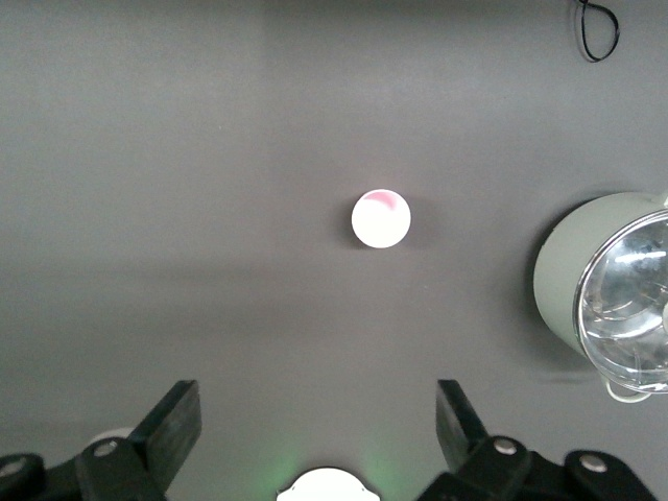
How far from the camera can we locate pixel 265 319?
650 millimetres

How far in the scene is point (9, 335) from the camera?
0.66 metres

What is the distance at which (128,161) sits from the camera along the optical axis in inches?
23.16

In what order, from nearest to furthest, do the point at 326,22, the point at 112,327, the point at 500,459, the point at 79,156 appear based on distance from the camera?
the point at 500,459 < the point at 326,22 < the point at 79,156 < the point at 112,327

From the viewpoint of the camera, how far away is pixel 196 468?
2.385 ft

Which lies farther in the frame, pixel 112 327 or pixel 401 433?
pixel 401 433

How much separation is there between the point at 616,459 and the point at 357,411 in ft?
2.10

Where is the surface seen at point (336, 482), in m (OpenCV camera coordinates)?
(0.000, 0.402, 0.699)

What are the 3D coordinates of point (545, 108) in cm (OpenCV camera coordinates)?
(29.3, -20.2, 56.3)

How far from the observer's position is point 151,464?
0.12 m

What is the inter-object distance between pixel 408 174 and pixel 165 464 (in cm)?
52.4

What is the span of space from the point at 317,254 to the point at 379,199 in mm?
131

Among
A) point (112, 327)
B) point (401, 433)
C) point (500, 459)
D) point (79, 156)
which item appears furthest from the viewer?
point (401, 433)

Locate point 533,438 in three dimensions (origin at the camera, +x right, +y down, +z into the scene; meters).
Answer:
(0.345, 0.328, 0.702)

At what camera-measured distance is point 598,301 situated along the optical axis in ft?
1.96

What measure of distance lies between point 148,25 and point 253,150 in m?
0.21

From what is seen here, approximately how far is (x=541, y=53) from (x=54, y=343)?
34.15 inches

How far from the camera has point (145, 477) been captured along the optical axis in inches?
3.59

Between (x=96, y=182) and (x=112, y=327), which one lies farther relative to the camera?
(x=112, y=327)

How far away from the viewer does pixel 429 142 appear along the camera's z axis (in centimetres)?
57.7

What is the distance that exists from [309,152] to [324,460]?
0.54 metres

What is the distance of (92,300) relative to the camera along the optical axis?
645 mm
